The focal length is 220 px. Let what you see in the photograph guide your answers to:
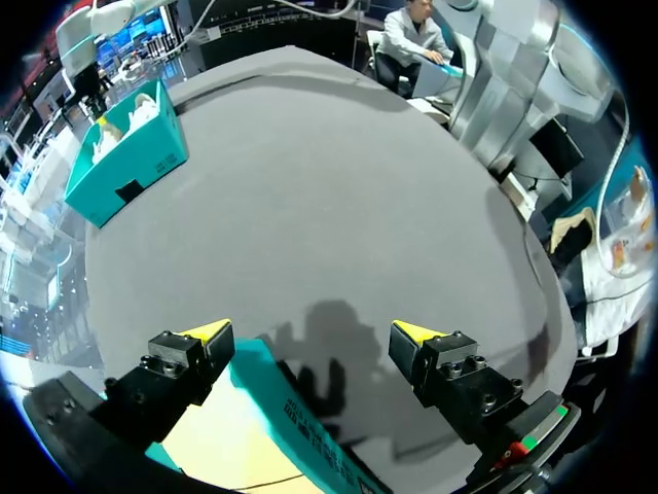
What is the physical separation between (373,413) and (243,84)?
0.870 m

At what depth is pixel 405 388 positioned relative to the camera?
0.799ft

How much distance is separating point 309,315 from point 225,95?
660mm

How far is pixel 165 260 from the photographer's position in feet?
0.990

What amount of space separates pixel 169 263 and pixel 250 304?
0.545 feet

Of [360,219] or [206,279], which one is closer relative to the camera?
[206,279]

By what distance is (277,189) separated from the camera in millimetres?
359

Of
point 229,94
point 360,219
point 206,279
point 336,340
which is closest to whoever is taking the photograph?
point 336,340

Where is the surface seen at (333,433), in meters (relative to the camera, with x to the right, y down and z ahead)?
(0.016, 0.257, 0.216)

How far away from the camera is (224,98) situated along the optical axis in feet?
1.617

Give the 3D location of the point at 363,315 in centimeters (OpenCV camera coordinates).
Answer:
(5.6, 9.5, 28.5)

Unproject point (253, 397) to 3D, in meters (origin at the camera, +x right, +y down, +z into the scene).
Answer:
(-0.051, 0.111, 0.126)

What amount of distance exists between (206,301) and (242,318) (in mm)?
64

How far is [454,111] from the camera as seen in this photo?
0.661m

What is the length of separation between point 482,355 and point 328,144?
1.602 feet

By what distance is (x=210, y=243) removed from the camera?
31.7 centimetres

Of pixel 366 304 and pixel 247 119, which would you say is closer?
pixel 366 304

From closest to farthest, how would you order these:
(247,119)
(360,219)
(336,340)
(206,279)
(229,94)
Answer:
(336,340)
(206,279)
(360,219)
(247,119)
(229,94)

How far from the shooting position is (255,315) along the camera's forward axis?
0.280m

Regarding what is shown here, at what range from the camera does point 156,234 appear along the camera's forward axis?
0.320m

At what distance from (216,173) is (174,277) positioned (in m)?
0.211

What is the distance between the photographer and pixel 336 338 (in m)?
0.272

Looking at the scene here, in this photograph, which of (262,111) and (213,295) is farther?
(262,111)
